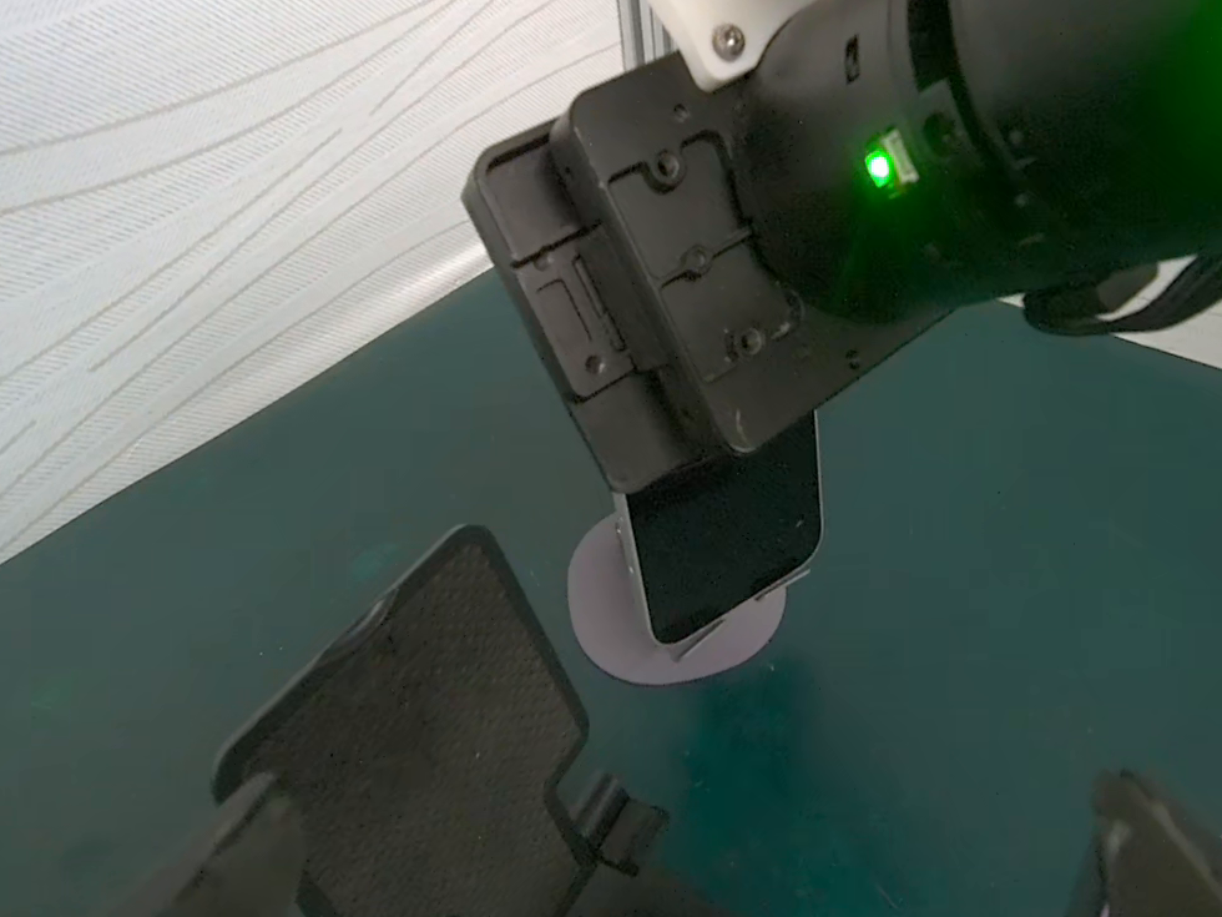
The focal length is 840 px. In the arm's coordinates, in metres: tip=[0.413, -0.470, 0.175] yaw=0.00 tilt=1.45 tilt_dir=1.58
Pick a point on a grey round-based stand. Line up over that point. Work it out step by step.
Grey round-based stand: pixel (605, 605)
Spot straight below the gripper: below the image
Offset right in the image ≈ -0.041 m
Offset up in the image ≈ 0.165 m
Image right, in the arm's axes = (cos(yaw), sin(yaw)) = (cos(0.00), sin(0.00)) = (1.000, 0.000)
Image up, in the arm's axes = (-sin(yaw), cos(yaw)) = (0.000, 1.000)
Move = offset right × image right + offset up × image up = -0.041 × (1.000, 0.000) + 0.165 × (0.000, 1.000) = (-0.041, 0.165) m
Target = tip + move = (0.413, -0.470) + (-0.041, 0.165) = (0.372, -0.305) m
Length of the move = √((-0.041)² + 0.165²) = 0.170 m
Lined up to begin with (within 0.02 m)? 0.170 ≥ 0.02, so no
